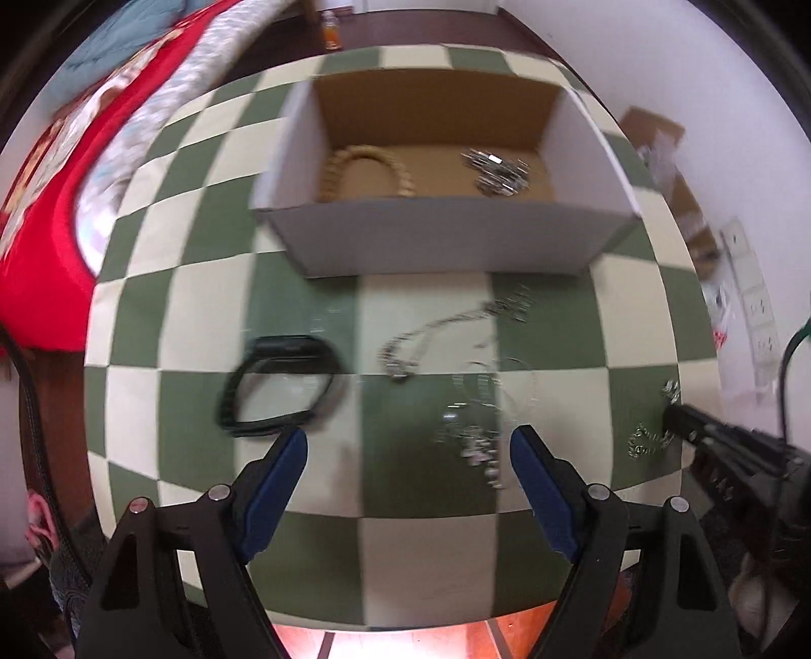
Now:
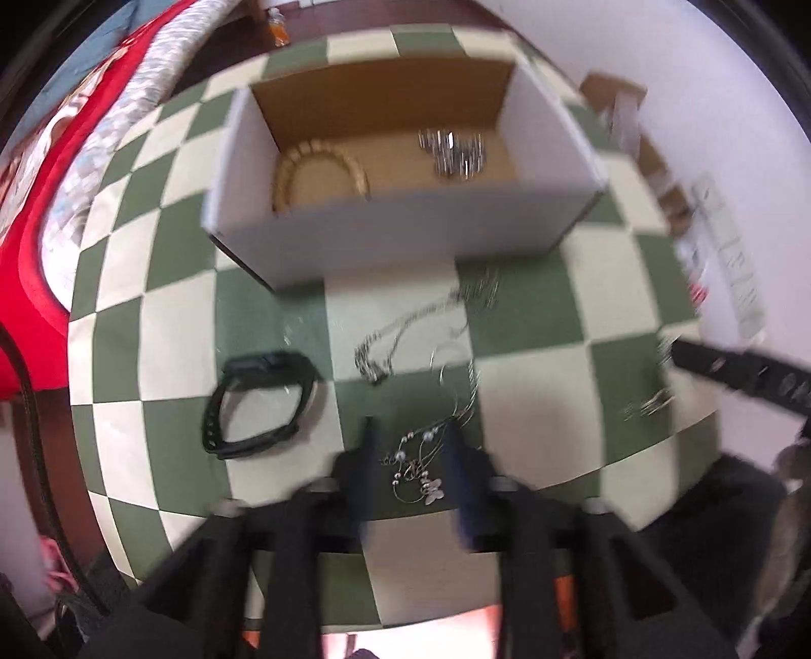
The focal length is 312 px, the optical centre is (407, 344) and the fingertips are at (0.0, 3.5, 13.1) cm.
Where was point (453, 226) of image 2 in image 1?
[491, 238]
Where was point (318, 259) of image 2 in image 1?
[358, 253]
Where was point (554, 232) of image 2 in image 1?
[587, 255]
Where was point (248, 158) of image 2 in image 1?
[304, 148]
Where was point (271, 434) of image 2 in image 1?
[288, 418]
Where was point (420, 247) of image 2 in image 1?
[459, 255]
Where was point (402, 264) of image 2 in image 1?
[438, 270]
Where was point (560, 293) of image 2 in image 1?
[587, 317]
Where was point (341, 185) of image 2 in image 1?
[387, 188]
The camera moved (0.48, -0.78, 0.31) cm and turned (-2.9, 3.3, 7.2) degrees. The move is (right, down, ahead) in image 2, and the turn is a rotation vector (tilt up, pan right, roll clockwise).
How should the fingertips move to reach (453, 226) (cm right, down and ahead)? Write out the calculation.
Same point in image 1: (491, 238)
Lens distortion: too large to triangulate
Depth: about 14.0 cm
Right of the camera: about 2.2 cm
Down from the camera: about -5.6 cm
From the fingertips = (right, down, depth) - fingertips = (2.2, -5.6, 14.0) - (0.0, 3.5, 13.1) = (2.2, -9.1, 0.9) cm
Between the fingers? no
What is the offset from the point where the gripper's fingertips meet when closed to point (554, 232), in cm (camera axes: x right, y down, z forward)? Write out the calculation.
Same point in image 1: (587, 255)
Lens distortion: too large to triangulate
Depth: about 15.2 cm
Right of the camera: about 8.2 cm
Down from the camera: about -6.2 cm
From the fingertips = (right, down, depth) - fingertips = (8.2, -6.2, 15.2) - (0.0, 3.5, 13.1) = (8.2, -9.7, 2.1) cm
Between the fingers? no
